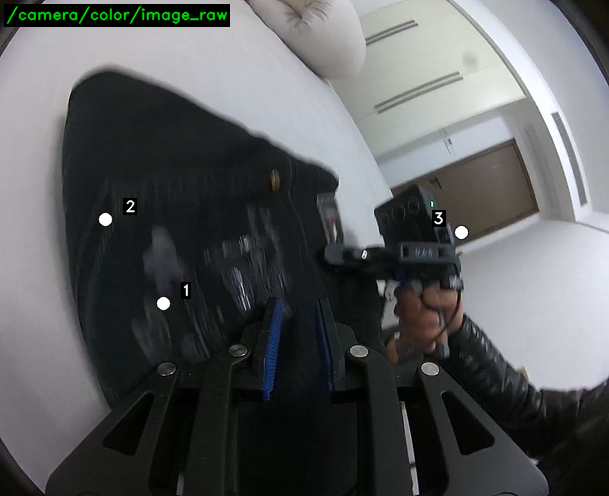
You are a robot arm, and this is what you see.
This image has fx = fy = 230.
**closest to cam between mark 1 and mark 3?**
mark 1

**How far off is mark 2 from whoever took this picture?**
approximately 0.07 m

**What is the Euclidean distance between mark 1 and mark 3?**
approximately 3.61 m

